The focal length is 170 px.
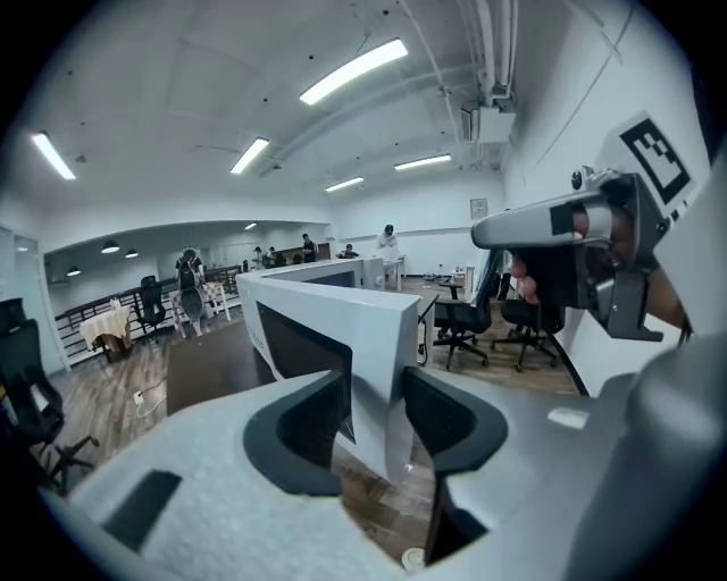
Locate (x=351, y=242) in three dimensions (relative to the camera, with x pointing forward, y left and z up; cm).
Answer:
(627.5, 61.0, 174.0)

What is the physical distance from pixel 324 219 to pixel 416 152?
12.735 ft

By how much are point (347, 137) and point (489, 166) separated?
375.5cm

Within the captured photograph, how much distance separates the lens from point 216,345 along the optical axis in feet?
1.837

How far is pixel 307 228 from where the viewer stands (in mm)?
5998

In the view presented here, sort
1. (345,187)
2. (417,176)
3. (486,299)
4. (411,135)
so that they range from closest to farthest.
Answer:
(486,299), (411,135), (417,176), (345,187)

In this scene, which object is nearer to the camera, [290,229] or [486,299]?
[486,299]

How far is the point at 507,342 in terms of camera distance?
1396 millimetres

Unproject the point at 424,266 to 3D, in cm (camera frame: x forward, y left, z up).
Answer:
(535.5, -181.4, 72.8)

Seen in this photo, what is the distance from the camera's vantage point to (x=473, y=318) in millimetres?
1259

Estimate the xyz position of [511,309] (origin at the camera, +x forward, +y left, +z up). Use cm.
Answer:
(131.0, -132.7, -19.1)

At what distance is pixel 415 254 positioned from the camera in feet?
17.717

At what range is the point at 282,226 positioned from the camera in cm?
576.7

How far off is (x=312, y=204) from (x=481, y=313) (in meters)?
6.072

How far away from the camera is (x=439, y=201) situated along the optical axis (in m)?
4.551

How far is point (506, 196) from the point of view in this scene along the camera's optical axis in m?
3.463

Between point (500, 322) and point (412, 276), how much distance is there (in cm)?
375.0

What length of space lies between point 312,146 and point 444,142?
2964mm

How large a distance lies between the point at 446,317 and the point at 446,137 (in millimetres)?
3974

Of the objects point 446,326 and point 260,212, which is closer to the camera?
point 446,326

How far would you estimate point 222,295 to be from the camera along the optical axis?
270.5cm

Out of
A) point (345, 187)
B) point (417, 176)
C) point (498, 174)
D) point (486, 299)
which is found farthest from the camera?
point (345, 187)

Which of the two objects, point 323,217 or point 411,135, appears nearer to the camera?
point 411,135
